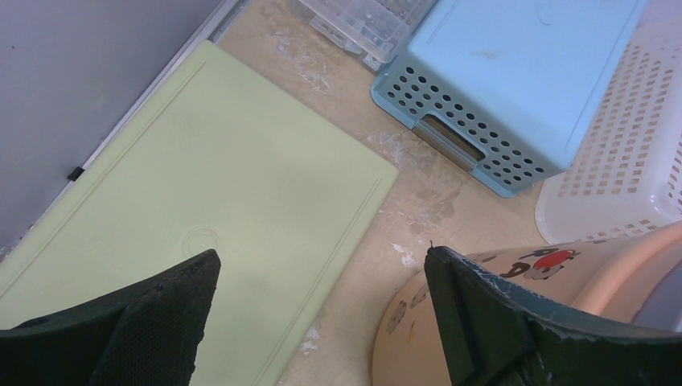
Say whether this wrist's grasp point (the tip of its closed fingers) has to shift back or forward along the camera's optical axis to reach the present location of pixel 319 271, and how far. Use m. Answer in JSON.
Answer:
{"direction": "forward", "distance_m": 0.108}

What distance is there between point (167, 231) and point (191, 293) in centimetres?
13.7

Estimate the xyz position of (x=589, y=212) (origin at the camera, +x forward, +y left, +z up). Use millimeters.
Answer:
(358, -255, -17)

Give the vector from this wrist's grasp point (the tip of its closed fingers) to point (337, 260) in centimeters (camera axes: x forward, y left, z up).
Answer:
(11.3, -0.1, -2.4)

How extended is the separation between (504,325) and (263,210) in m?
0.198

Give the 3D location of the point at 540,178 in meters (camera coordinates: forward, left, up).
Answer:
(0.351, -0.198, 0.019)

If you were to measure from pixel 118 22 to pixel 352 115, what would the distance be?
0.228 m

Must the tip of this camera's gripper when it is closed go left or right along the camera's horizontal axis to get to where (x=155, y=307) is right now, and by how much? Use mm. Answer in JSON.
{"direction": "left", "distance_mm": 45}

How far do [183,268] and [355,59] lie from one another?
13.03 inches

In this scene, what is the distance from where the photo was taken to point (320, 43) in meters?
0.382

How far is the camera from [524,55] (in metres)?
0.334

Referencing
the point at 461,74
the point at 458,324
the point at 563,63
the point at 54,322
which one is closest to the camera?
the point at 54,322

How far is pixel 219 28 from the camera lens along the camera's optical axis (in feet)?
1.216

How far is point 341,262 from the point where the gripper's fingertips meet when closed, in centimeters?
11.7

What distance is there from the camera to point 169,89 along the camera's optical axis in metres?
0.252

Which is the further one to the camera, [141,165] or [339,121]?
[339,121]

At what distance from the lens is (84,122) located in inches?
12.77

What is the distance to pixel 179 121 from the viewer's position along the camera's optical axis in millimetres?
250

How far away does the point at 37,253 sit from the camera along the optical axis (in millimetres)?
214

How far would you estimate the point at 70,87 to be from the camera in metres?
0.289

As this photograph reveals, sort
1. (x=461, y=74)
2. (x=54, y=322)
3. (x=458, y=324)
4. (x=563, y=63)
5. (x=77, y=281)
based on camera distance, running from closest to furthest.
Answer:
(x=54, y=322), (x=458, y=324), (x=77, y=281), (x=461, y=74), (x=563, y=63)

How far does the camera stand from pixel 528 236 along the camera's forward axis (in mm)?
395

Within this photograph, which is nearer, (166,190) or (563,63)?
(166,190)

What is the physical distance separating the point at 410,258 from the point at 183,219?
8.71 inches

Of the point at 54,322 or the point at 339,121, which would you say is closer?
the point at 54,322

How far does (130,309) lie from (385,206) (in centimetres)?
29.6

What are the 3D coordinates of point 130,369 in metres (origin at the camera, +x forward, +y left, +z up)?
(0.084, 0.053, -0.043)
